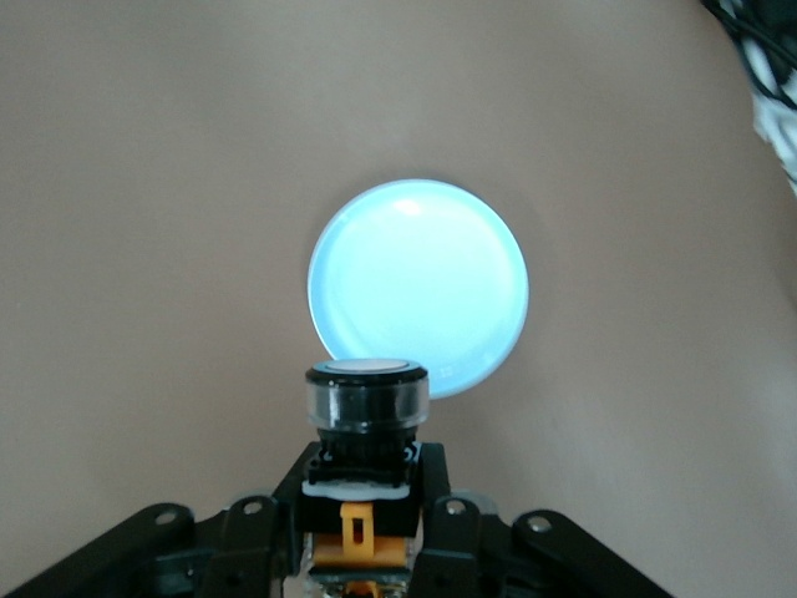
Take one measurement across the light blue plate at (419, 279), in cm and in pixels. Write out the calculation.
Actual span ≈ 18.7 cm
Edge pixels: (318, 243), (524, 322)
Apparent span = sqrt((524 - 318)^2 + (322 - 243)^2) = 221 px
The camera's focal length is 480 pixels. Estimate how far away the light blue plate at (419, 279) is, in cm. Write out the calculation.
Distance from the camera = focal length * actual span / apparent span = 480 * 18.7 / 221 = 40.6 cm
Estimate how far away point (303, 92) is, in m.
0.403
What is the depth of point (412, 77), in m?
0.400
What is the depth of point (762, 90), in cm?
39.6
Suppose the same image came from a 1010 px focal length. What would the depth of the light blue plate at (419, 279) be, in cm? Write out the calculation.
Distance from the camera = focal length * actual span / apparent span = 1010 * 18.7 / 221 = 85.5 cm
